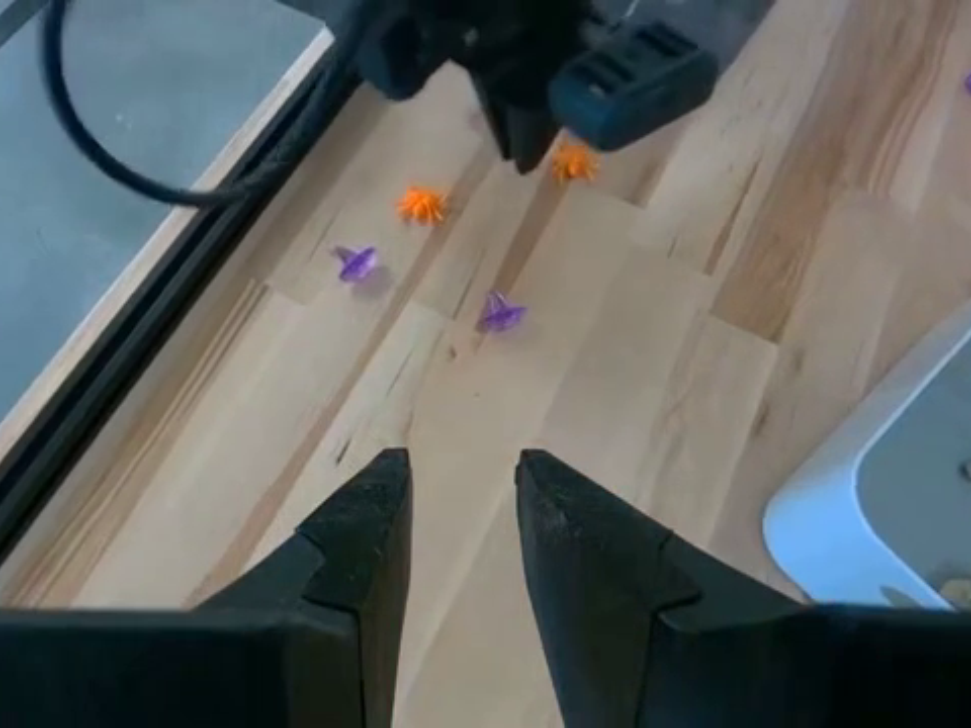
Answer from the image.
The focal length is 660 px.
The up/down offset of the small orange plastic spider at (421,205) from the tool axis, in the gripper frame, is 0.017 m up.
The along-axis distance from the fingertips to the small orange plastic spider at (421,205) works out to 0.270 m.
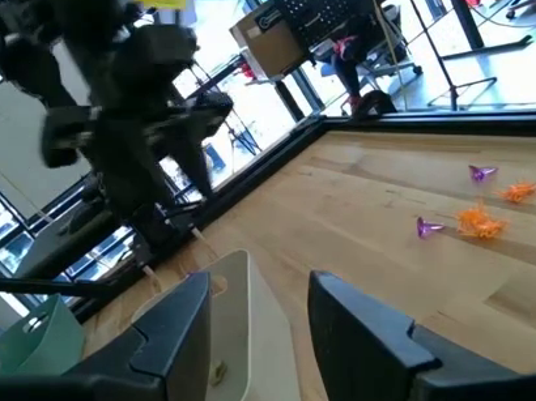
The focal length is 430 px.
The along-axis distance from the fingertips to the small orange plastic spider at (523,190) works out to 0.241 m.
